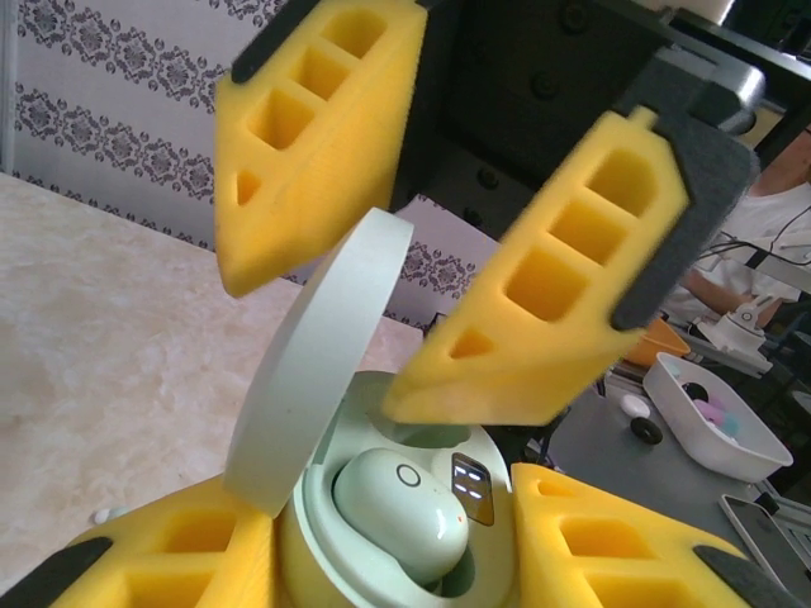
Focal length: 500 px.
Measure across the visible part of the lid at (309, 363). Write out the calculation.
True size ≈ 4.7 cm
Opposite edges: (242, 498), (385, 211)
Size in pixels = √((385 − 242)² + (498 − 211)²) = 321 px
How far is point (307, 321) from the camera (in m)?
0.065
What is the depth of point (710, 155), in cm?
8.3
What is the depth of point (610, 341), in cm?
7.5
